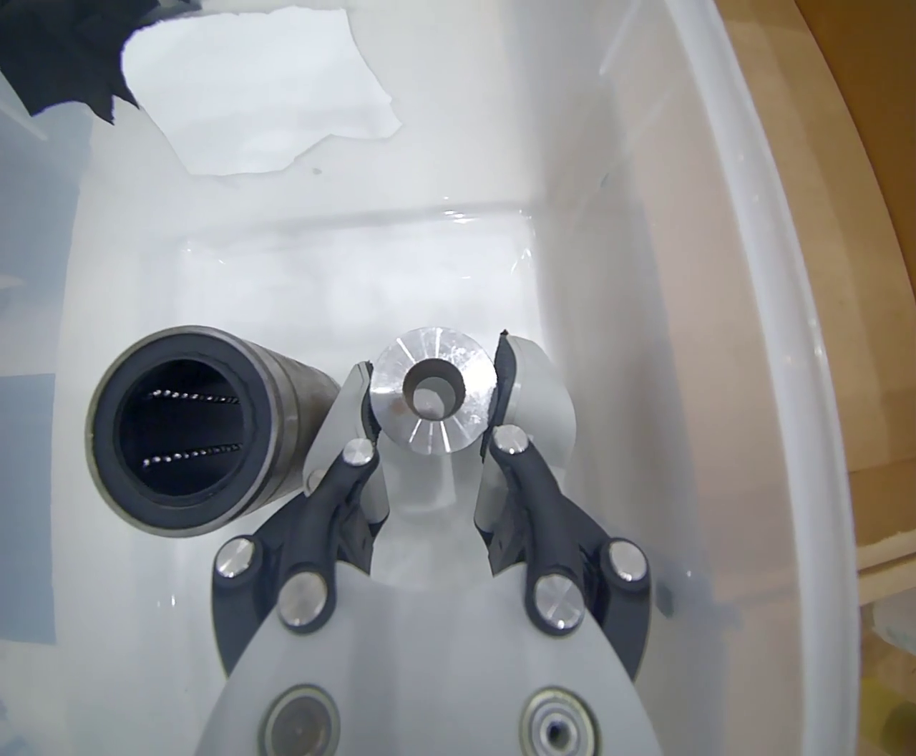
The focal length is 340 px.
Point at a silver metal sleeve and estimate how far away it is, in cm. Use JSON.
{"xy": [461, 358], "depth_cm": 10.4}
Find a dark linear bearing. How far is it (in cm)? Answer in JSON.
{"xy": [187, 437], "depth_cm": 10.2}
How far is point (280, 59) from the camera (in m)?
0.089
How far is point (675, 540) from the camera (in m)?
0.084
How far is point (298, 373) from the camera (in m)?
0.105
